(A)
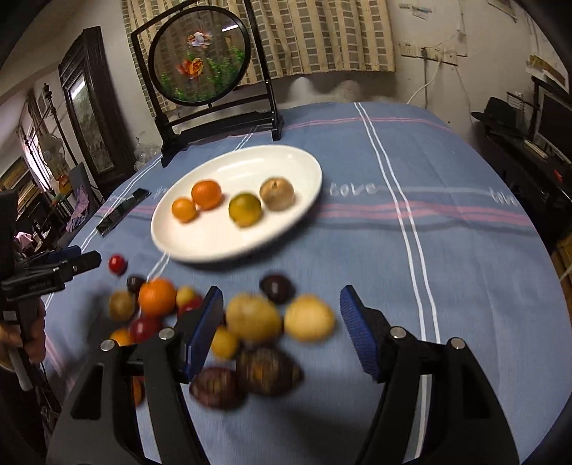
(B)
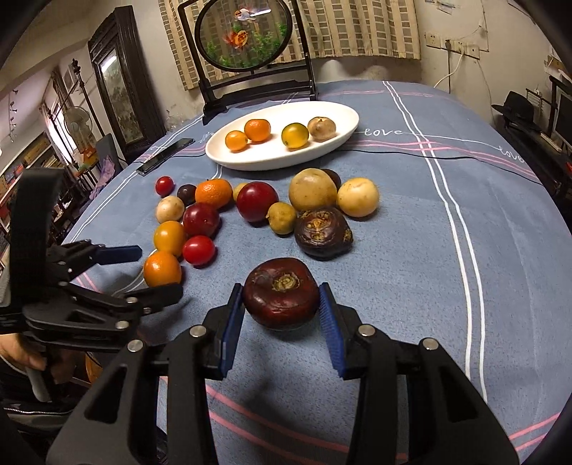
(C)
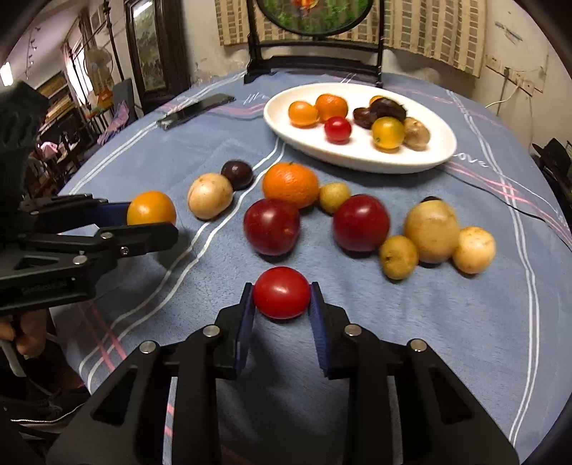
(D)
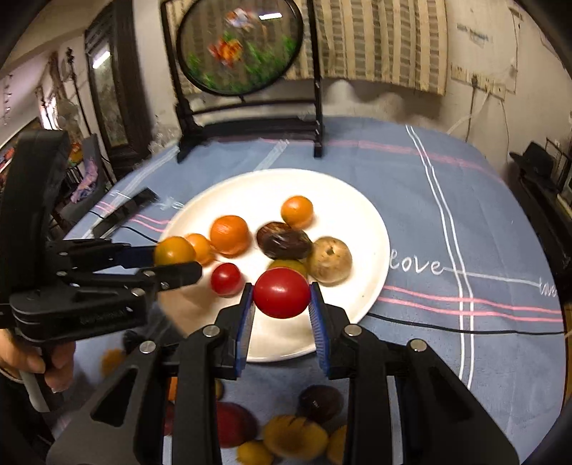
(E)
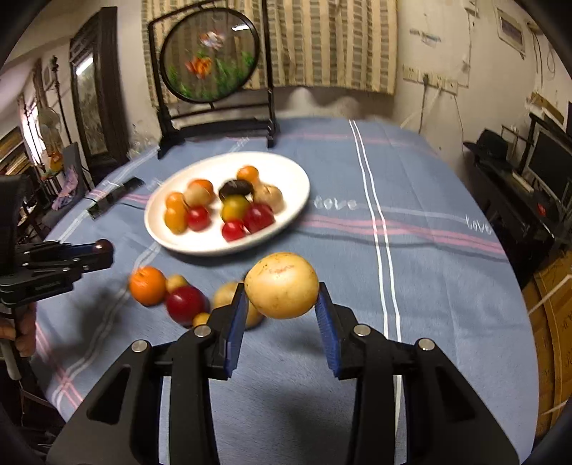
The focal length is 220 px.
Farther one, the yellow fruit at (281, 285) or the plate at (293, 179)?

the plate

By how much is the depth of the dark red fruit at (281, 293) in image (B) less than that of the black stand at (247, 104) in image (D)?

0.322 metres

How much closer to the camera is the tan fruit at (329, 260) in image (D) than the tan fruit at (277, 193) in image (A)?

0.071 metres

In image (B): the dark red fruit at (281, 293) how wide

0.038 metres

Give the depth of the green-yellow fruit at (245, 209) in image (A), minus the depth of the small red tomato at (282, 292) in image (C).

0.147 metres

